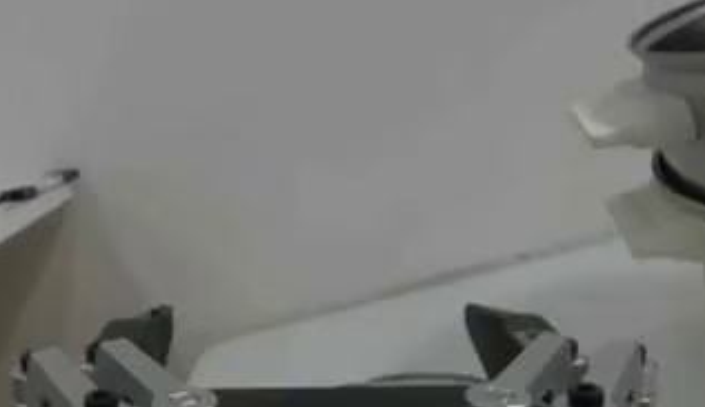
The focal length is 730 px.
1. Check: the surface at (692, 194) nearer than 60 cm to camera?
Yes
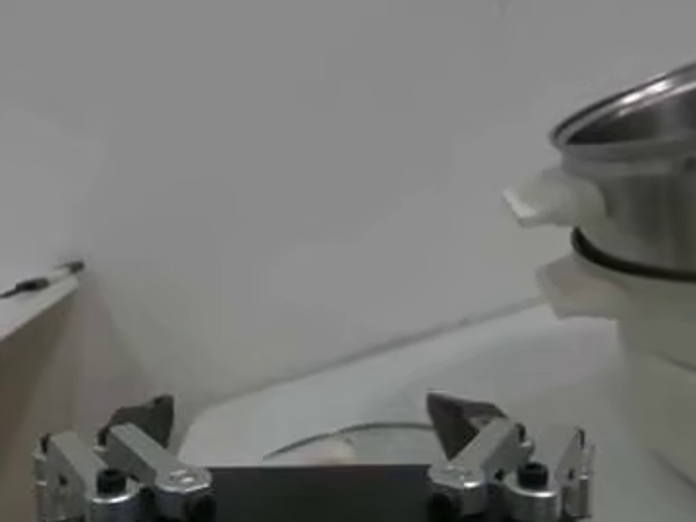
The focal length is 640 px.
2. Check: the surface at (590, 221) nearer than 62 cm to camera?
Yes
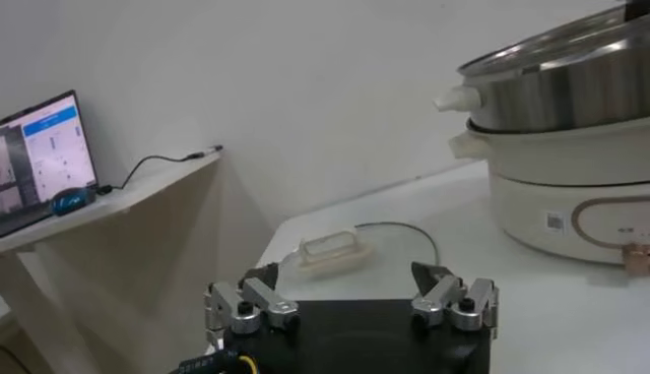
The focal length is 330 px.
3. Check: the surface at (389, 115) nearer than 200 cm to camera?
Yes
